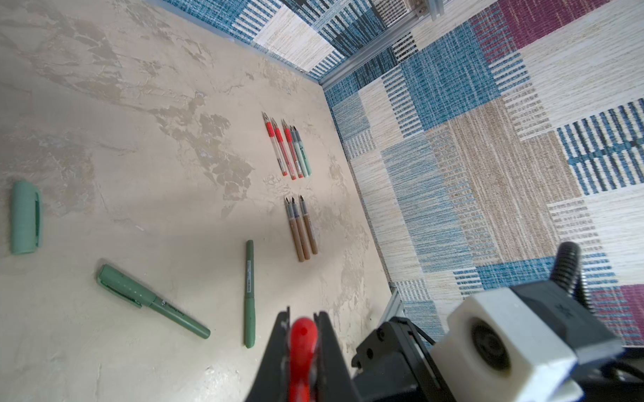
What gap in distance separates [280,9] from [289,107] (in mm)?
200

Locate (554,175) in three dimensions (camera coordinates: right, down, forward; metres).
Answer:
(0.560, -0.059, 0.620)

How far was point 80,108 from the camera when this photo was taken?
0.776 ft

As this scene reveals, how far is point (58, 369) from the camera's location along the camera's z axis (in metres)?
0.18

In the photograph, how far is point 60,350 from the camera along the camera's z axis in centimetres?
18.6

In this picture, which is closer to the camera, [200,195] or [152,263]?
[152,263]

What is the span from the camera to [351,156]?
2.853 feet

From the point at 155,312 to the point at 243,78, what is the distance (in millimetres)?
427

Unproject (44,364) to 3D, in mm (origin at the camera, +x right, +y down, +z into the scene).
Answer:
(-224, 124, 178)

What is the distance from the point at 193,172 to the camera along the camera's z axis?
32.9cm

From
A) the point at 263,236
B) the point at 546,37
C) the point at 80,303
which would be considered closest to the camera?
the point at 80,303

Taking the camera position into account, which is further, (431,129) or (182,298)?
(431,129)

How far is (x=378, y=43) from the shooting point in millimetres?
752

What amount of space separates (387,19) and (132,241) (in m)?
0.81

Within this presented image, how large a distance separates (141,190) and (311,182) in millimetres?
376

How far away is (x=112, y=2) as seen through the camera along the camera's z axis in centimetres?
29.4

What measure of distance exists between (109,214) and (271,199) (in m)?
0.25

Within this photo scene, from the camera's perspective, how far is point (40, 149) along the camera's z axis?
20.3 centimetres

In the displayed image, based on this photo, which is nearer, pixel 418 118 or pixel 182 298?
pixel 182 298

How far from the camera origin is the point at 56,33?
0.23m

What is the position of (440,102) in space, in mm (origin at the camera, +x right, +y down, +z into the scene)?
(343, -273, 713)

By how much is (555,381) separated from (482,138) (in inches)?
28.00

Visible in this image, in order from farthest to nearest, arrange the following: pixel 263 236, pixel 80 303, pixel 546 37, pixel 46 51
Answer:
pixel 546 37 → pixel 263 236 → pixel 46 51 → pixel 80 303
